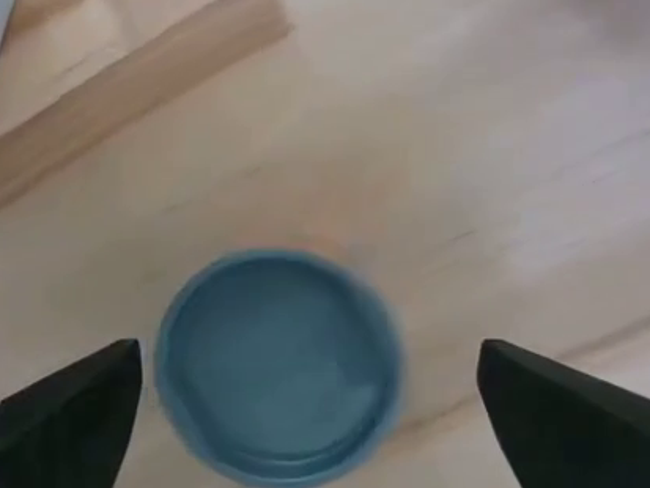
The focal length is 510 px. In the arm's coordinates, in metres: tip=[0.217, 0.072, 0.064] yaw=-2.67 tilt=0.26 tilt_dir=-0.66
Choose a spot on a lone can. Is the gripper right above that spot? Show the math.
Lone can: pixel (280, 367)
Going straight down, the gripper lands at: (317, 316)
Offset right in the image ≈ -0.011 m
Offset up in the image ≈ -0.016 m
Image right, in the arm's axes = (cos(yaw), sin(yaw)) = (cos(-2.67), sin(-2.67)) = (-0.891, -0.454)
Image up, in the arm's axes = (-sin(yaw), cos(yaw)) = (0.454, -0.891)
Move = offset right × image right + offset up × image up = -0.011 × (-0.891, -0.454) + (-0.016) × (0.454, -0.891) = (0.003, 0.019) m
New position = tip + move = (0.217, 0.072) + (0.003, 0.019) = (0.220, 0.091) m
Length of the move = √(0.003² + 0.019²) = 0.019 m
Lined up (within 0.02 m)? 0.019 < 0.02, so yes
